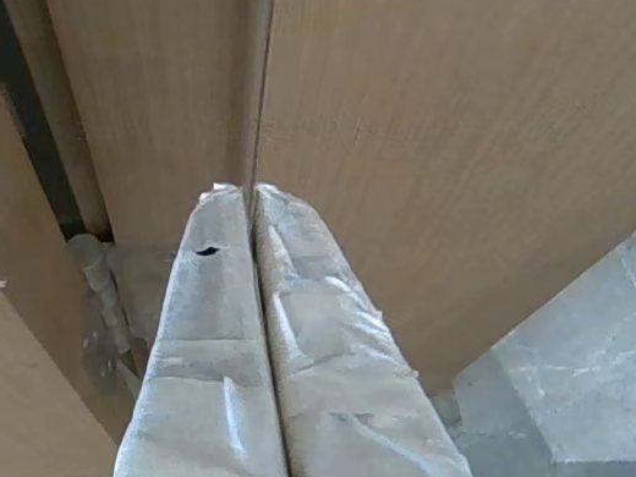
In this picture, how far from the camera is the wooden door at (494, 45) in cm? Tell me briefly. Relative to the camera, the wooden door at (494, 45) sits at a depth of 23.4cm.
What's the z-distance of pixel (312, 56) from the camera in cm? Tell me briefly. Pixel (312, 56) has a depth from the camera of 22.6cm.
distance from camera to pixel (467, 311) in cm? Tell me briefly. Pixel (467, 311) sits 47.6cm from the camera.
